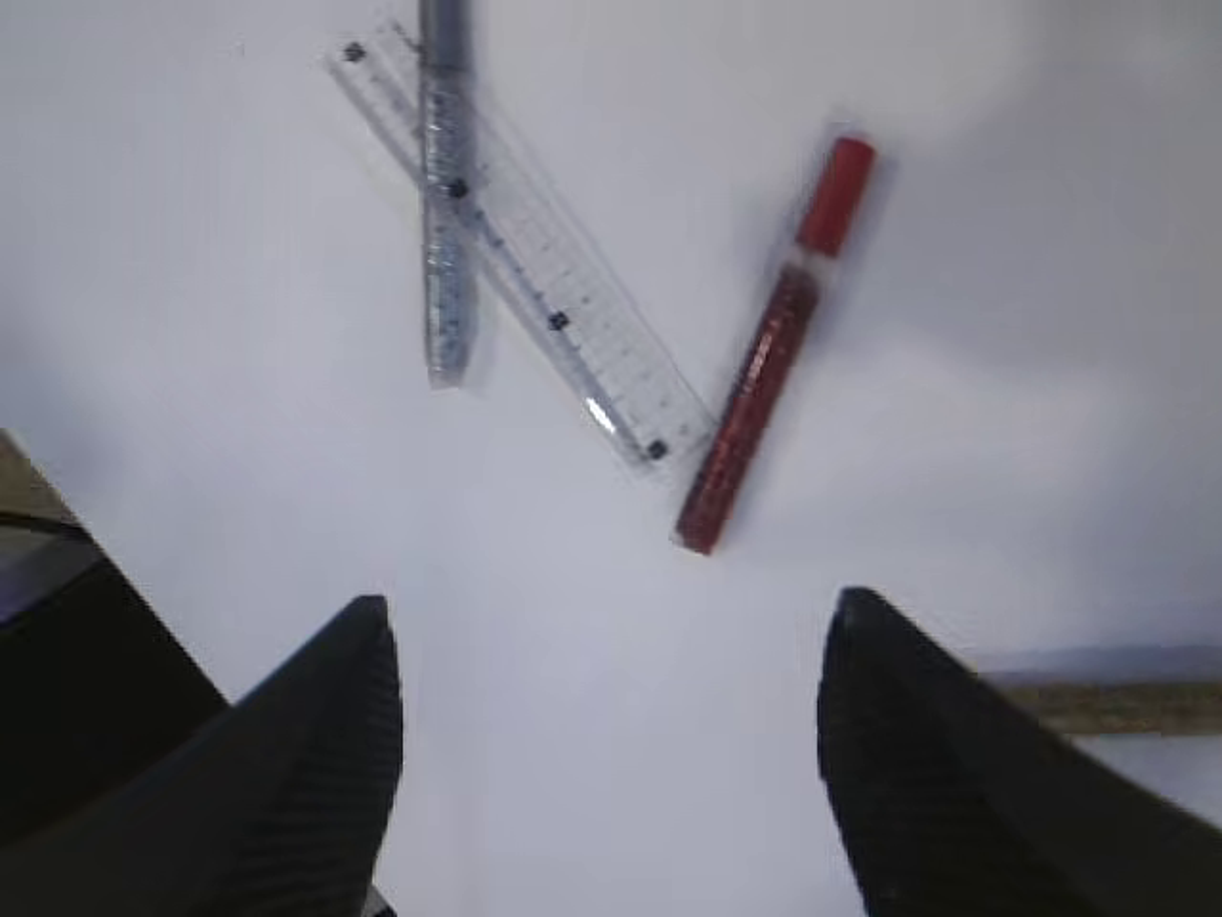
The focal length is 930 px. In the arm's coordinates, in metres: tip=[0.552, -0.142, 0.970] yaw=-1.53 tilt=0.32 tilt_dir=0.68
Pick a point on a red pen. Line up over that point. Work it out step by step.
Red pen: at (764, 373)
Spot straight below the gripper: (705, 407)
Offset right in the picture: about 0.018 m
Offset up in the picture: about 0.012 m
Picture right, in the arm's axes = (cos(yaw), sin(yaw)) = (cos(-1.53), sin(-1.53)) = (0.041, -0.999)
Picture up, in the arm's axes = (-sin(yaw), cos(yaw)) = (0.999, 0.041)
Move = offset right * picture right + offset up * picture up = 0.018 * (0.041, -0.999) + 0.012 * (0.999, 0.041) = (0.013, -0.017) m
New position = tip + move = (0.552, -0.142) + (0.013, -0.017) = (0.565, -0.159) m
Length of the move = sqrt(0.013^2 + (-0.017)^2) = 0.021 m
Lined up before the move (within 0.02 m)? 0.021 >= 0.02, so no
